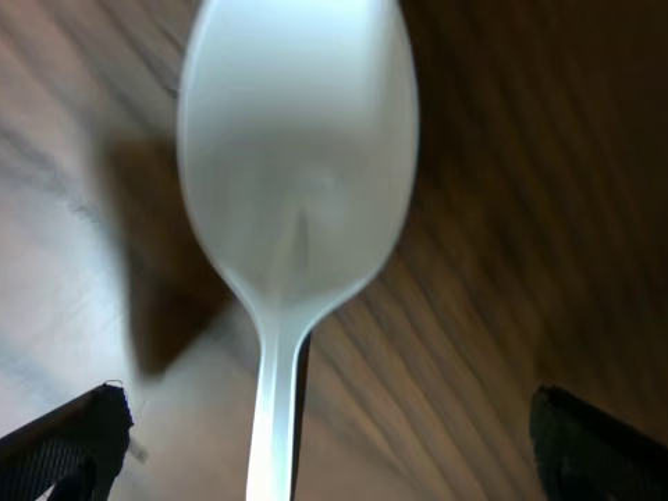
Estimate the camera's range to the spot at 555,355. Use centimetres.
10.6
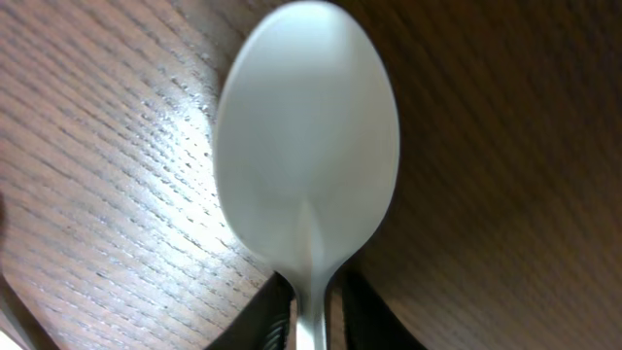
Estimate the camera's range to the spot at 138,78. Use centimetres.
6.6
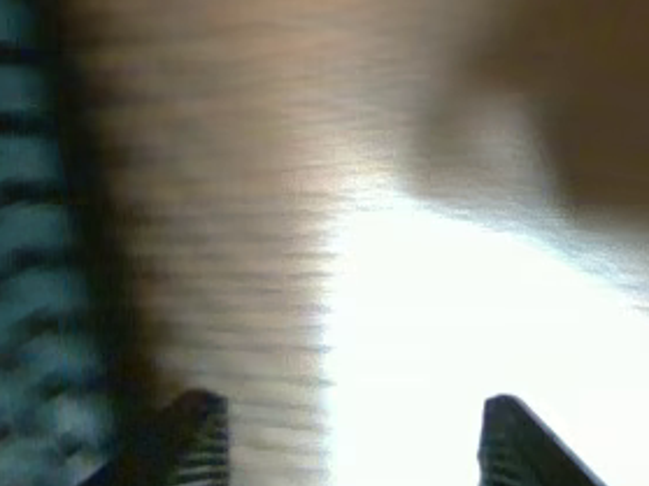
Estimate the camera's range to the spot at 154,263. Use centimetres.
15.5
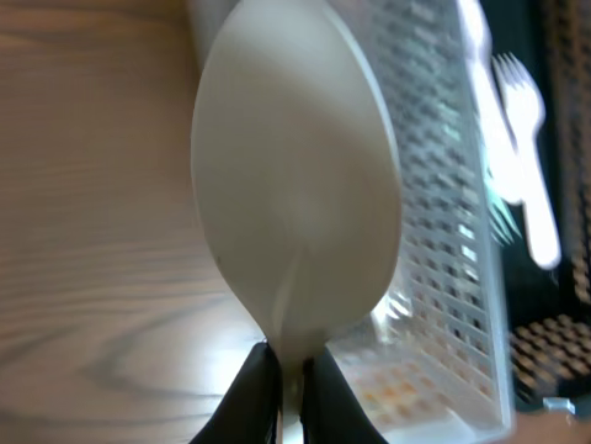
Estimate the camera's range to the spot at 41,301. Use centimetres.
25.5
